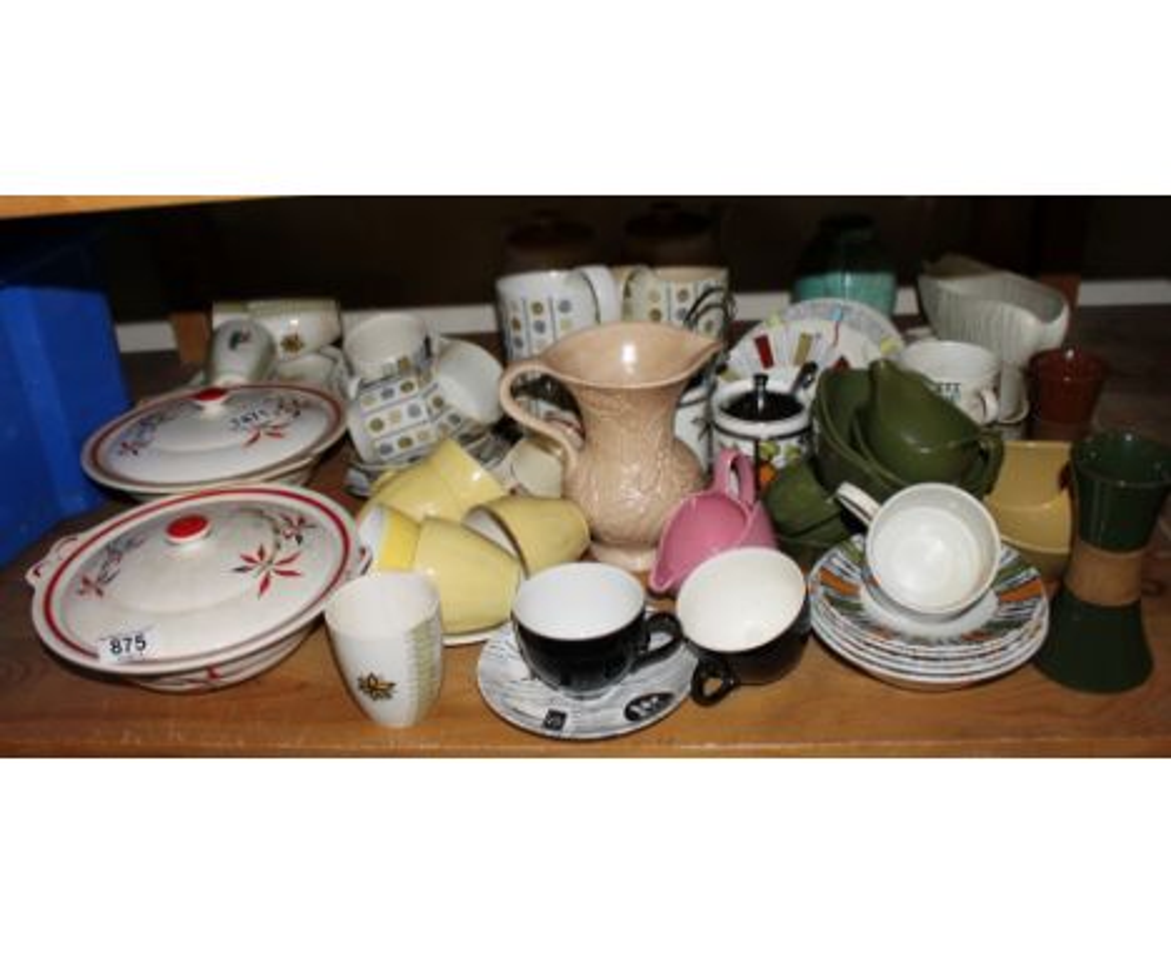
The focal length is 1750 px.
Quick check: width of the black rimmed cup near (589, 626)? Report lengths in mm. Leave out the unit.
86
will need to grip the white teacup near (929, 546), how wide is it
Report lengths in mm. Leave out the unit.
87
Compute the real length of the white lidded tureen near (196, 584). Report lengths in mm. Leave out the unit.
212
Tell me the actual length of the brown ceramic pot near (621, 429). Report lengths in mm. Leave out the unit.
170
